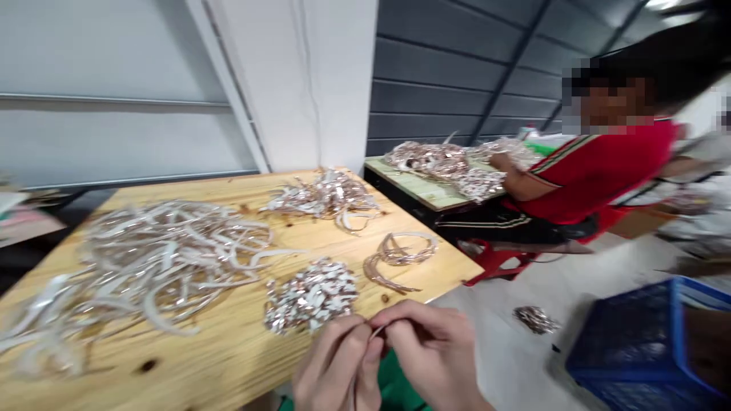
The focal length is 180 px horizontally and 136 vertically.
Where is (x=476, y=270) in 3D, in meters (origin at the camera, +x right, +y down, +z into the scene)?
(0.238, 0.188, 0.391)

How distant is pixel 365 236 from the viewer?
45.5cm

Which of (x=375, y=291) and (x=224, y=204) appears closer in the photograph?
(x=375, y=291)

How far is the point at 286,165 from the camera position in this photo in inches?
31.61

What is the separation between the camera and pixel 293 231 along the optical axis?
46.5cm

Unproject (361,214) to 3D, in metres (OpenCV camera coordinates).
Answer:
(-0.019, 0.033, 0.547)

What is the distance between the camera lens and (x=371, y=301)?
0.320 meters

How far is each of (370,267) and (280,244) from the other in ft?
0.716

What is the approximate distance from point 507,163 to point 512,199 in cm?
24.0

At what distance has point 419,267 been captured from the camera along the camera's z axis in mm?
384

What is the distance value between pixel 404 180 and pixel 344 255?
0.514 m

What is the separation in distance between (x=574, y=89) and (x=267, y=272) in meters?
1.045

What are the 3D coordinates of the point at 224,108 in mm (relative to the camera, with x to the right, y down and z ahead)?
(-439, -403, 554)

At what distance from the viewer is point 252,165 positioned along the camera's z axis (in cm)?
71.9

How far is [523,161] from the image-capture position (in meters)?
1.026

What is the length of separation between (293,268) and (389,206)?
0.363 meters

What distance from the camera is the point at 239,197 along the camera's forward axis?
589 millimetres

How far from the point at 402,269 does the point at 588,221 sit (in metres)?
0.887

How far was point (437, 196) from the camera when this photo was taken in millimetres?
666

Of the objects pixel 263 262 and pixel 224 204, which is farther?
pixel 224 204
